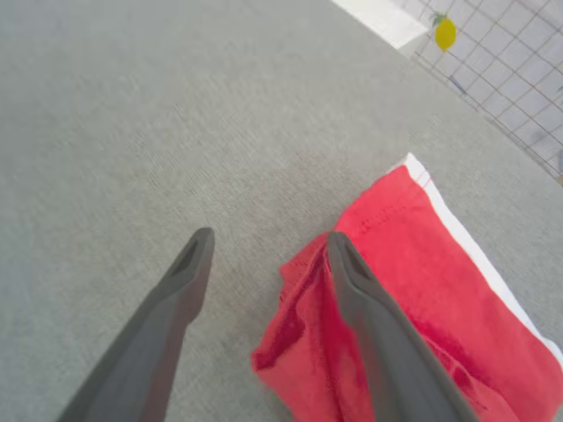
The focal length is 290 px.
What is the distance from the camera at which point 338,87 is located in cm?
26.0

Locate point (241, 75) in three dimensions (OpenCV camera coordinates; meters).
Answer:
(-0.034, -0.115, 0.245)

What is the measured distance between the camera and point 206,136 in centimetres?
21.5

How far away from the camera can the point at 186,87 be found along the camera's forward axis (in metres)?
0.23

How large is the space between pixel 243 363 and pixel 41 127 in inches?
8.64

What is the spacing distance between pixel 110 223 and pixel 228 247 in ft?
0.26

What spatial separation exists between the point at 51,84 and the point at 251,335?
24.5 cm

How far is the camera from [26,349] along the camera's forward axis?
0.506ft

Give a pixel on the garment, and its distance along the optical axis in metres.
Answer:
(410, 264), 0.148 metres

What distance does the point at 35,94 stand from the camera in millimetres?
209

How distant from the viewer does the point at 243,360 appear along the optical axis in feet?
0.54

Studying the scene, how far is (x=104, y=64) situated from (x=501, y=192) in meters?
0.34

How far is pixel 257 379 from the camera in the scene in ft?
0.53

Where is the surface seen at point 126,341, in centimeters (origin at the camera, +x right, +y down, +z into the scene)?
(-3.4, 2.9, 6.1)

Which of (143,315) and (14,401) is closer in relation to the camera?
(143,315)

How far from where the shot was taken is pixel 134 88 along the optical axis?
0.729ft

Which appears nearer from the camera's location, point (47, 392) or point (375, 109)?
point (47, 392)

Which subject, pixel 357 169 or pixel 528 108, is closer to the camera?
pixel 357 169
